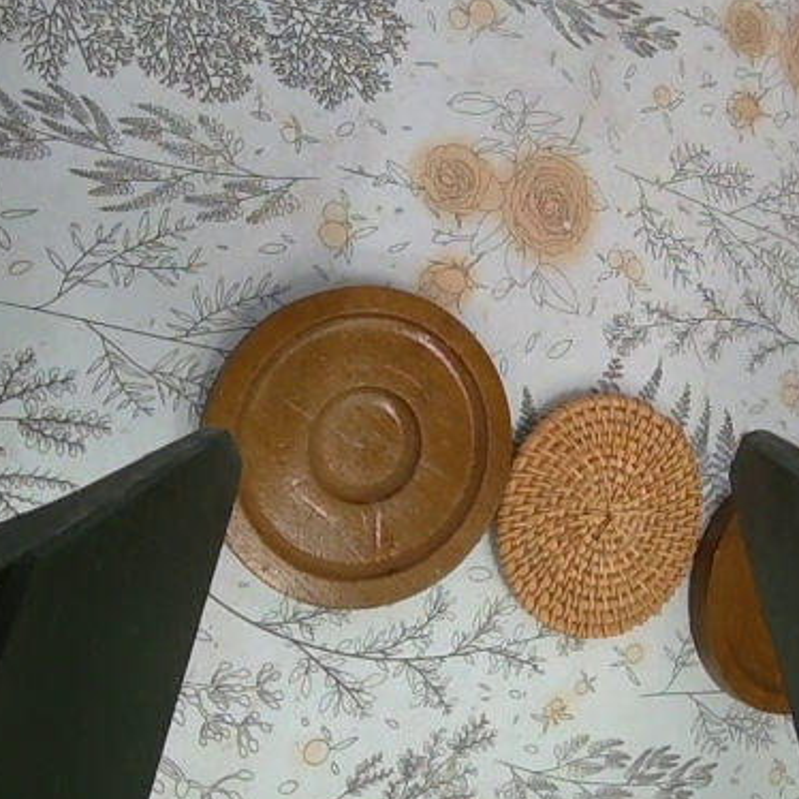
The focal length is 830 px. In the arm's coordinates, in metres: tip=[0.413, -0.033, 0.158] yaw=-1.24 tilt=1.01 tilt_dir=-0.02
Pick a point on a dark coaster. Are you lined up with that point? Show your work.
Dark coaster: at (359, 445)
Spot straight below the gripper: (284, 417)
Gap right in the image ~ 0.027 m
Gap up in the image ~ -0.010 m
Image right, in the arm's axes = (cos(yaw), sin(yaw)) = (cos(-1.24), sin(-1.24)) = (0.325, -0.946)
Image up, in the arm's axes = (-sin(yaw), cos(yaw)) = (0.946, 0.325)
Move = gap right * image right + gap up * image up = 0.027 * (0.325, -0.946) + (-0.010) * (0.946, 0.325) = (-0.001, -0.029) m
Goal = tip + move = (0.413, -0.033) + (-0.001, -0.029) = (0.412, -0.062) m
Distance to move = sqrt((-0.001)**2 + (-0.029)**2) = 0.029 m
Lined up (within 0.02 m)? 0.029 >= 0.02, so no
